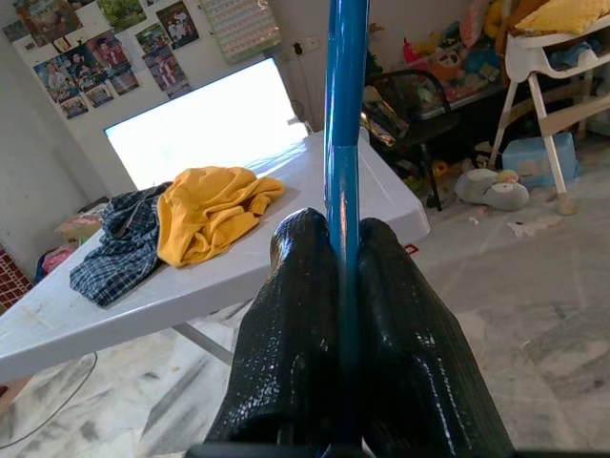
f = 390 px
**Please report the distance between the lens and pixel (598, 419). Reply in plain English.**
The camera is 34.8 inches from pixel (598, 419).

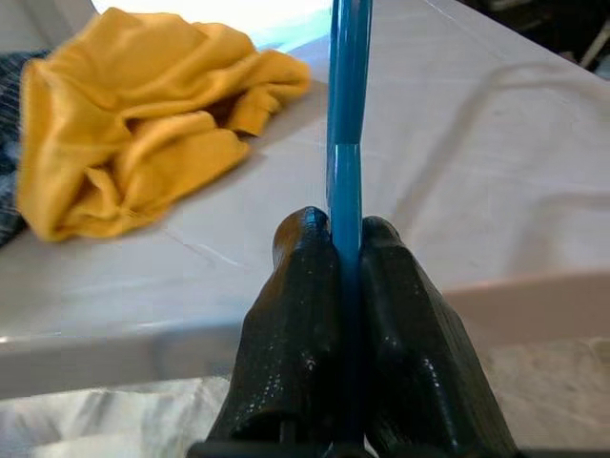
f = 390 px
**Please report the distance between the lens and pixel (425, 296). Reply in plain English.**
The camera is 2.5 inches from pixel (425, 296).

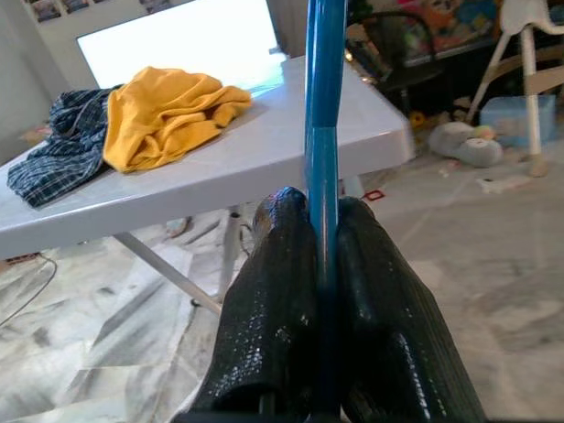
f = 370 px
**Please report the distance between the lens and pixel (176, 335). Reply in plain English.**
The camera is 51.3 inches from pixel (176, 335).

